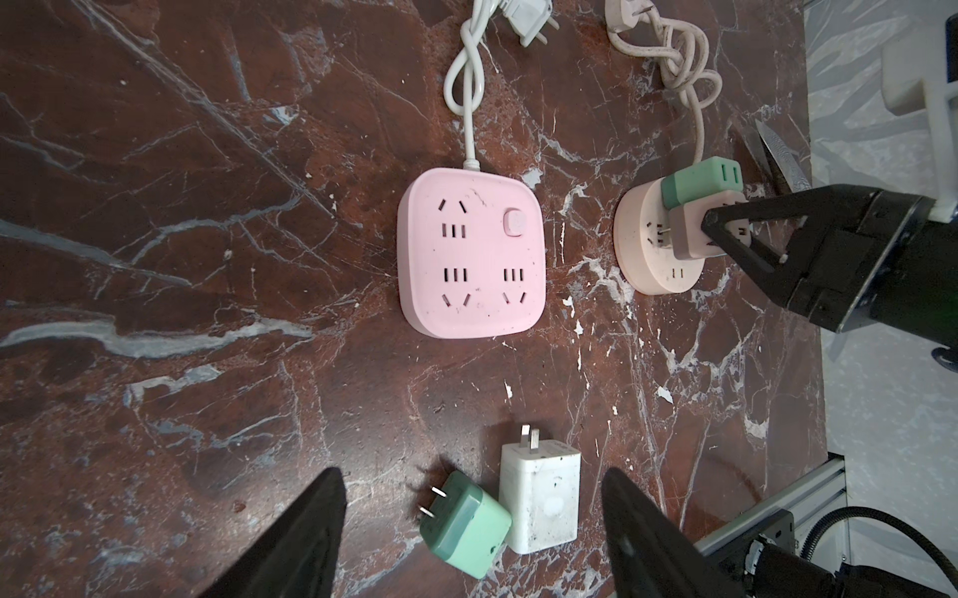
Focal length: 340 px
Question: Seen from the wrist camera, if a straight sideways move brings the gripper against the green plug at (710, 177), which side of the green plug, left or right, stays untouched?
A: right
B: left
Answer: A

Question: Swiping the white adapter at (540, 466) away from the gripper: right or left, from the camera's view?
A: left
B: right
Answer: B

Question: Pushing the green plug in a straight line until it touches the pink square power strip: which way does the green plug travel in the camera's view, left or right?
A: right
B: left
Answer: B

